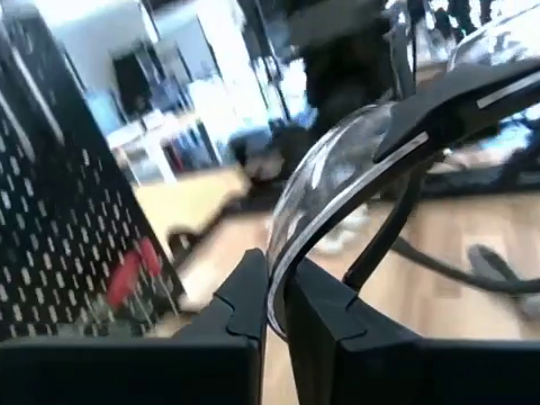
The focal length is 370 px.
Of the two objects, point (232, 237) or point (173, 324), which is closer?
point (173, 324)

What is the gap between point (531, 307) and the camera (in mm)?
367

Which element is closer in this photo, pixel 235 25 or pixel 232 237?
pixel 232 237

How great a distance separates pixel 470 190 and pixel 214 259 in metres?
0.434

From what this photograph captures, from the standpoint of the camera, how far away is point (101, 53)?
3.995m

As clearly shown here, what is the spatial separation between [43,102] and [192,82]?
3987mm

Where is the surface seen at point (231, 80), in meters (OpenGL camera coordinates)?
(-0.440, 1.354, -4.030)

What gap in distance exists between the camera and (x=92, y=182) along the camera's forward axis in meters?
0.417

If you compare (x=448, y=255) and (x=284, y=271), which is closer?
(x=284, y=271)

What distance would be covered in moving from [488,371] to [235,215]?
0.764 m

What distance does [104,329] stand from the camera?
41.1cm

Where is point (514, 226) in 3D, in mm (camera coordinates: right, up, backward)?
(316, -32, -497)

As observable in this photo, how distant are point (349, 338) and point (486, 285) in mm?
427

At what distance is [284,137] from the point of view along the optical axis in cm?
28.4

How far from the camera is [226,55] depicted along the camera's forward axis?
3965 millimetres

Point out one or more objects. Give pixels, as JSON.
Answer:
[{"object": "clear lens", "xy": [295, 230]}]

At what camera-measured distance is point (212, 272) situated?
2.032ft

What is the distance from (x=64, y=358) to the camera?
0.033m
